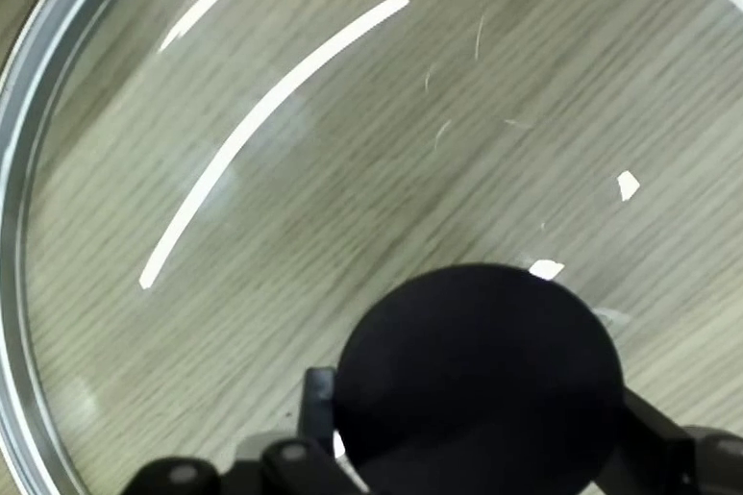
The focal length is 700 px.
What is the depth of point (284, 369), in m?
0.215
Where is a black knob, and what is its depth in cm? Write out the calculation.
Pixel: (480, 396)
Opposite edges: (345, 345), (610, 451)
Span in the image = sqrt((610 - 345)**2 + (451 - 345)**2) = 285 px
True span ~ 5.7 cm
Distance = focal length * true span / span in the image = 700 * 5.7 / 285 = 14.0 cm
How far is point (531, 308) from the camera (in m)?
0.139
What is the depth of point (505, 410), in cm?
14.1
